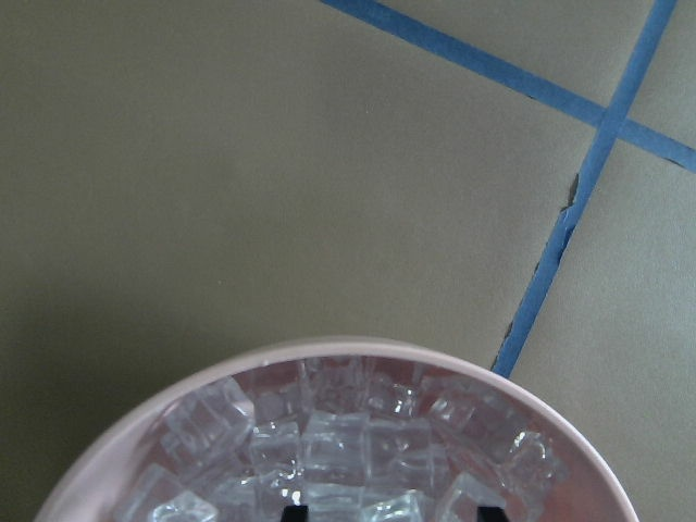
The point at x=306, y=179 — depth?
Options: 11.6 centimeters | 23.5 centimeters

23.5 centimeters

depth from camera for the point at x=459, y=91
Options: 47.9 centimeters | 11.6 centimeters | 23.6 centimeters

23.6 centimeters

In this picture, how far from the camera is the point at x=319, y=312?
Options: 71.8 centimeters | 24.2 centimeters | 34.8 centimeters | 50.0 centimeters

24.2 centimeters

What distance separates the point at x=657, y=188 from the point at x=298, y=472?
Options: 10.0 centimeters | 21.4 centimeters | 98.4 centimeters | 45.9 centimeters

21.4 centimeters

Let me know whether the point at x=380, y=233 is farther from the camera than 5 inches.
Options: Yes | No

Yes

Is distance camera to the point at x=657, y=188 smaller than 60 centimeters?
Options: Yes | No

Yes

